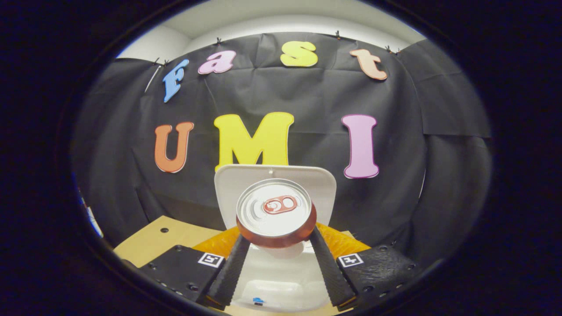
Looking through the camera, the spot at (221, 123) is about 56cm away.
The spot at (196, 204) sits 60cm from the camera.
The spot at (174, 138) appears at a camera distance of 57cm.
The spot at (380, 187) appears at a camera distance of 55cm.
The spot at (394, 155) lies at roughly 52cm from the camera.
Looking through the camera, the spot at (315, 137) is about 55cm away.
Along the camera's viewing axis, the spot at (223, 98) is 55cm out.
